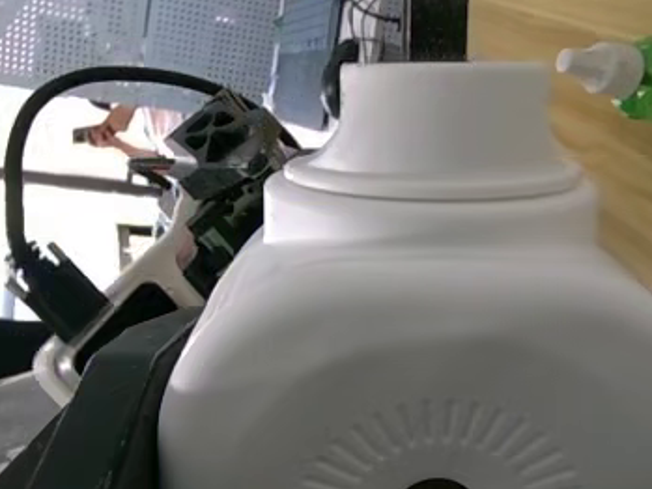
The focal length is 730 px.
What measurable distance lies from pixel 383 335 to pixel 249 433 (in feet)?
0.051

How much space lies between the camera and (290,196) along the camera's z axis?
76 millimetres

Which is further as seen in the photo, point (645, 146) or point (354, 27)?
point (354, 27)

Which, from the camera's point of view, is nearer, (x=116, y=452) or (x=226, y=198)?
(x=116, y=452)

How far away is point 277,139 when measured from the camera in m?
0.265

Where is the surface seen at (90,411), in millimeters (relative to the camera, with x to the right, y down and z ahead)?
(-22, 16, 70)

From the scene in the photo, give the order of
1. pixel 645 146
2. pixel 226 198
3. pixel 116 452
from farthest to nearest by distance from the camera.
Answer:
1. pixel 645 146
2. pixel 226 198
3. pixel 116 452

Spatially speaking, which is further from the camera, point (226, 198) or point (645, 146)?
point (645, 146)

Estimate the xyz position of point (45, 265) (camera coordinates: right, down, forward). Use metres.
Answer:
(-0.089, 0.007, 0.235)

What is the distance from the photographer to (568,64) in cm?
37.1

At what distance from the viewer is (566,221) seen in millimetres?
71

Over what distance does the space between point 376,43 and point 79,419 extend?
93.8 centimetres

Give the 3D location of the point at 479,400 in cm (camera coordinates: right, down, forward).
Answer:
(1.4, 1.5, 6.8)

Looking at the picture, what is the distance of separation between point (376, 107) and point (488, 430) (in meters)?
0.033

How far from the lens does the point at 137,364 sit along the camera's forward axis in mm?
78

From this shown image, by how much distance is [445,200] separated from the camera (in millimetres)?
69

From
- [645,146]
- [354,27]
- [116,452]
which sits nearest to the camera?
[116,452]

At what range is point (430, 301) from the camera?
2.61 inches

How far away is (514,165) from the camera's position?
71mm

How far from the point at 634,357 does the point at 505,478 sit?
17 mm

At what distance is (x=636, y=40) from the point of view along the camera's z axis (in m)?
0.384
